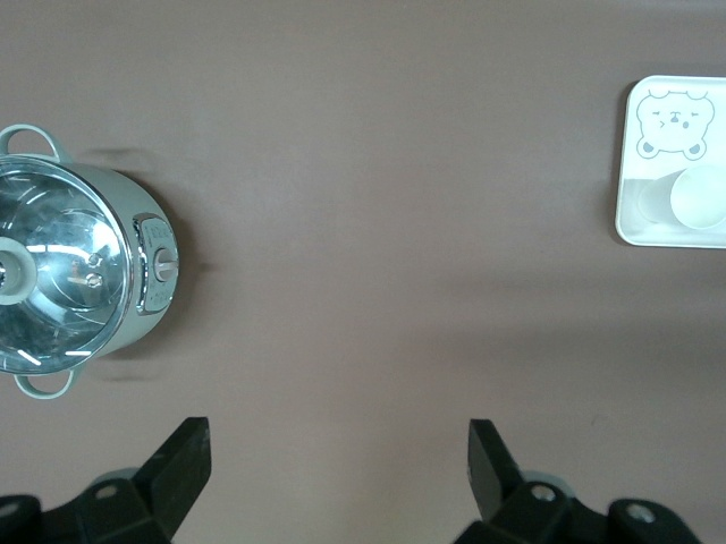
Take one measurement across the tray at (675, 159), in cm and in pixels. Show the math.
Actual size: about 22.2 cm
Edges: (669, 246), (675, 76)
Apparent size = sqrt((675 - 669)^2 + (246 - 76)^2) = 170 px
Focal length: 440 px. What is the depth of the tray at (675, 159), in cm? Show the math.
Distance from the camera = focal length * actual size / apparent size = 440 * 22.2 / 170 = 57.5 cm
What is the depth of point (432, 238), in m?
0.603
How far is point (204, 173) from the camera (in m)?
0.596
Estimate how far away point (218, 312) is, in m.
0.618
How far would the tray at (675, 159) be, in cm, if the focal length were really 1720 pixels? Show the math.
Distance from the camera = focal length * actual size / apparent size = 1720 * 22.2 / 170 = 224.6 cm
